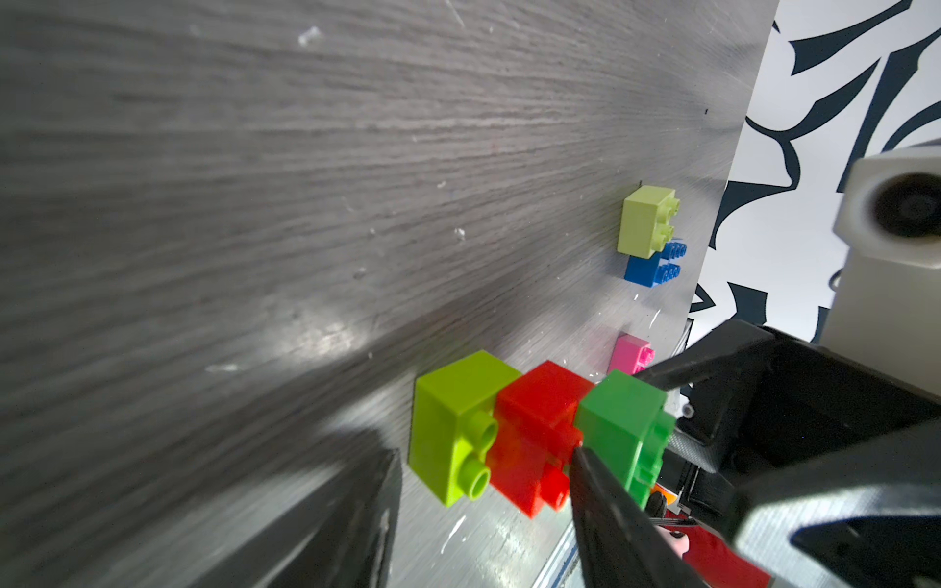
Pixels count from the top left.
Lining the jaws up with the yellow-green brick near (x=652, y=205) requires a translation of 9.4 centimetres right and 4.3 centimetres up.
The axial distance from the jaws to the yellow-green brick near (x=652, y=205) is 11.5 centimetres.
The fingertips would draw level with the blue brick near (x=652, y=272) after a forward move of 13.4 centimetres.
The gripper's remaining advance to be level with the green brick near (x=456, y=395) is 0.8 centimetres.
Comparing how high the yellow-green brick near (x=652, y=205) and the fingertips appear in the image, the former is higher.
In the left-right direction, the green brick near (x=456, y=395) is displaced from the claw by 0.7 centimetres left.
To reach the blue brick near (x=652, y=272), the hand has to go right.
